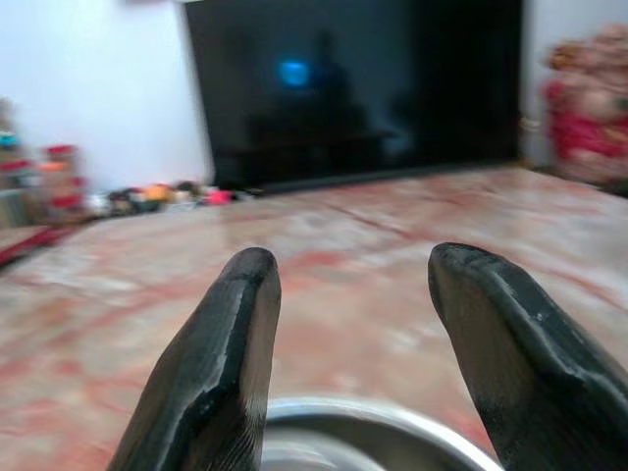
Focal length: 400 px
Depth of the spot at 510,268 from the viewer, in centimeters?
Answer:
7.7
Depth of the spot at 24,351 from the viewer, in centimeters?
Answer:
35.9
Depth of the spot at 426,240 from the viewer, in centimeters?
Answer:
49.4
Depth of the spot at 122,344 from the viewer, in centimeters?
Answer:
34.9
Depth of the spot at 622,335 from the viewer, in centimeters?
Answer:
28.0
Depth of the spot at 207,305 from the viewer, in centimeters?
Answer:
7.1
